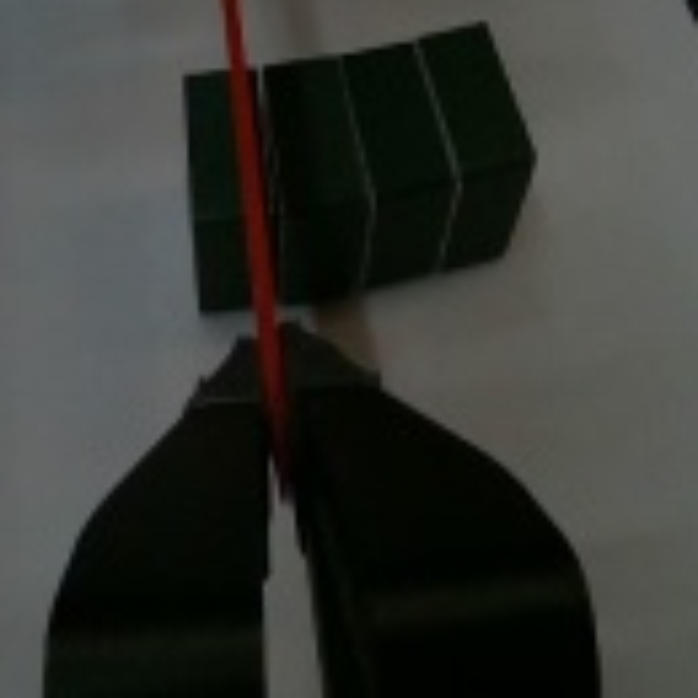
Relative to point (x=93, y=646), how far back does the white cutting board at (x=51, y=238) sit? 16.5 centimeters
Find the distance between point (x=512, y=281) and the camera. 24.4 centimeters
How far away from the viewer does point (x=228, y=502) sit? 8.7 centimeters
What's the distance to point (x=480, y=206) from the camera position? 22.1 centimeters
